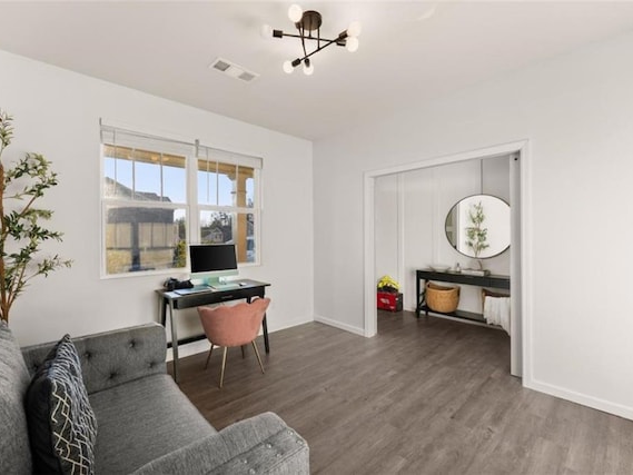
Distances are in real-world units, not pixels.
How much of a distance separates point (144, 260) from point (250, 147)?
1.90 meters

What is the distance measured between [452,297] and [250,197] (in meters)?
3.28

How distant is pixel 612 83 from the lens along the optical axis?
2.38 meters

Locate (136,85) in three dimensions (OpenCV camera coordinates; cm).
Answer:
(-175, -148, 292)

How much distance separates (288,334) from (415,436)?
2.24 metres

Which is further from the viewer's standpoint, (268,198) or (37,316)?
(268,198)

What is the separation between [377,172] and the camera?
3.90 m

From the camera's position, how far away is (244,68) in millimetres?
2668

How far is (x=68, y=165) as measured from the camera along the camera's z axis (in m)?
2.67

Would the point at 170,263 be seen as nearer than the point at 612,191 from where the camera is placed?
No

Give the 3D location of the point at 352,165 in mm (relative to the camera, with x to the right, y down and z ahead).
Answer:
(471, -977, 4198)

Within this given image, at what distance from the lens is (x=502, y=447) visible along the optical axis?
196 cm

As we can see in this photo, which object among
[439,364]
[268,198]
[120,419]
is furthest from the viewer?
[268,198]

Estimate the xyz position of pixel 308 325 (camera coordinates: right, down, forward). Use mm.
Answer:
(-121, 1260, 4441)

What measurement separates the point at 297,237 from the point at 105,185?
2429mm

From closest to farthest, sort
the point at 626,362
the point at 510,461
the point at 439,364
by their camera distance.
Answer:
the point at 510,461 < the point at 626,362 < the point at 439,364

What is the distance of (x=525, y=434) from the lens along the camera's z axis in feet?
6.87

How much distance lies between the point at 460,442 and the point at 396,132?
120 inches

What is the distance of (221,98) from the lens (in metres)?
3.25

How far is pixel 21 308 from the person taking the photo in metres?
2.44

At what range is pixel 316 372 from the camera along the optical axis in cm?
297

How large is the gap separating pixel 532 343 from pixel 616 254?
0.94m

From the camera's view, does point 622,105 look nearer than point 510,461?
No
